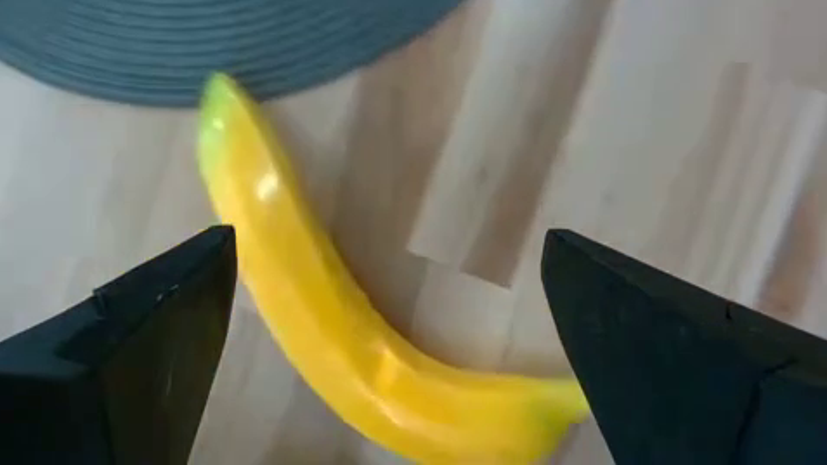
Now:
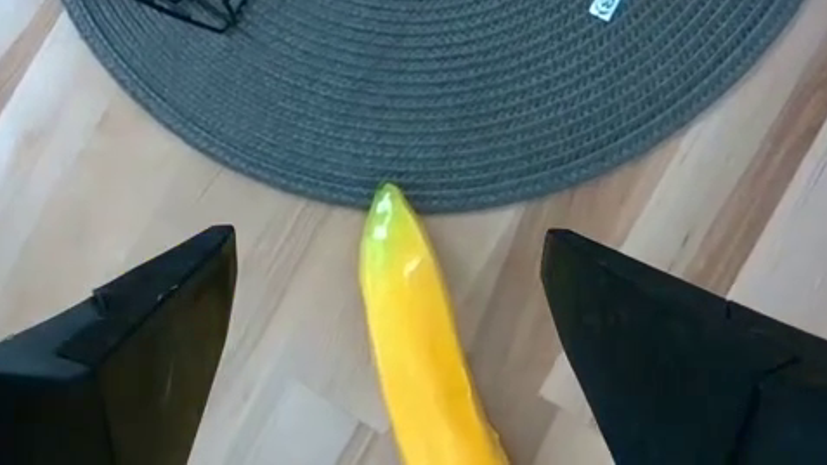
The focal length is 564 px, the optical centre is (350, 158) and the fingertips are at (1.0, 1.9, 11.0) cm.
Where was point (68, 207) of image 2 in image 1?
out of view
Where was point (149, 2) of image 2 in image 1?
out of view
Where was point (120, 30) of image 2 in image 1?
out of view
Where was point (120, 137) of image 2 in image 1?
out of view
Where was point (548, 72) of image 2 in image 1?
out of view
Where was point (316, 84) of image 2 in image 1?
out of view
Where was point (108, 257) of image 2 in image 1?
out of view
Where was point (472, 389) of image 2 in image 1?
[342, 268]
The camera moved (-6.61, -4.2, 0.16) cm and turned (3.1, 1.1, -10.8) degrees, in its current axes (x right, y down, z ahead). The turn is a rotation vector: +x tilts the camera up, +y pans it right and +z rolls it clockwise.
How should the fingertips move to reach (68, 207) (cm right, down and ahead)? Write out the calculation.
Same point in image 1: out of view, so can't triangulate
Depth by eye: about 25.0 cm
Right of the camera = (x - centre x) * depth / focal length = (68 - 350) * 25.0 / 564 = -12.5 cm
Down from the camera = (y - centre y) * depth / focal length = (207 - 158) * 25.0 / 564 = 2.2 cm
From the fingertips = (right, down, depth) - fingertips = (-12.5, 2.2, 25.0) - (1.0, 1.9, 11.0) = (-13.5, 0.3, 14.0) cm
Would closing now pinch that exact spot? no
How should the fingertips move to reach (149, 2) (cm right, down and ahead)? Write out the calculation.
Same point in image 1: out of view, so can't triangulate
Depth by eye: about 24.3 cm
Right of the camera = (x - centre x) * depth / focal length = (149 - 350) * 24.3 / 564 = -8.7 cm
Down from the camera = (y - centre y) * depth / focal length = (2 - 158) * 24.3 / 564 = -6.7 cm
From the fingertips = (right, down, depth) - fingertips = (-8.7, -6.7, 24.3) - (1.0, 1.9, 11.0) = (-9.7, -8.6, 13.3) cm
Would closing now pinch that exact spot? no
